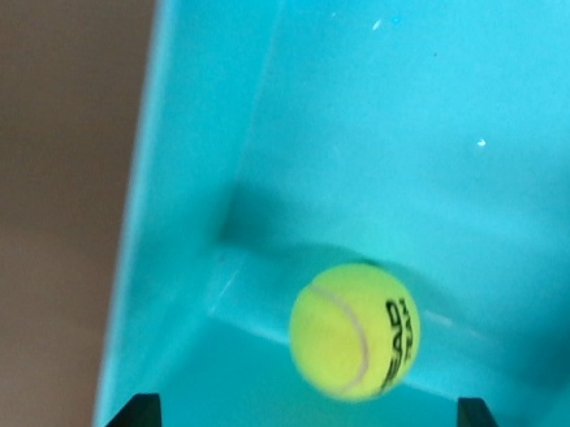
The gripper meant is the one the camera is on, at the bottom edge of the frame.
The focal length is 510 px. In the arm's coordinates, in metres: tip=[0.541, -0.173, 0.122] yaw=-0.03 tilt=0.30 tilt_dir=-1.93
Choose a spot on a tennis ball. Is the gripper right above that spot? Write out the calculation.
Tennis ball: pixel (353, 327)
Where the gripper would land: (339, 281)
Gap right in the picture: about 0.008 m
Gap up in the picture: about -0.015 m
Picture right, in the arm's axes = (cos(yaw), sin(yaw)) = (cos(-0.03), sin(-0.03)) = (1.000, -0.030)
Picture up, in the arm's axes = (-sin(yaw), cos(yaw)) = (0.030, 1.000)
Move = gap right * picture right + gap up * picture up = 0.008 * (1.000, -0.030) + (-0.015) * (0.030, 1.000) = (0.008, -0.015) m
New position = tip + move = (0.541, -0.173) + (0.008, -0.015) = (0.549, -0.188) m
Length of the move = sqrt(0.008^2 + (-0.015)^2) = 0.017 m
Lined up (within 0.02 m)? 0.017 < 0.02, so yes
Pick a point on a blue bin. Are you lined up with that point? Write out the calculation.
Blue bin: pixel (497, 106)
Where the gripper would land: (339, 281)
Gap right in the picture: about 0.073 m
Gap up in the picture: about 0.077 m
Picture right, in the arm's axes = (cos(yaw), sin(yaw)) = (cos(-0.03), sin(-0.03)) = (1.000, -0.030)
Picture up, in the arm's axes = (-sin(yaw), cos(yaw)) = (0.030, 1.000)
Move = gap right * picture right + gap up * picture up = 0.073 * (1.000, -0.030) + 0.077 * (0.030, 1.000) = (0.075, 0.075) m
New position = tip + move = (0.541, -0.173) + (0.075, 0.075) = (0.616, -0.098) m
Length of the move = sqrt(0.075^2 + 0.075^2) = 0.106 m
Lined up (within 0.02 m)? 0.106 >= 0.02, so no
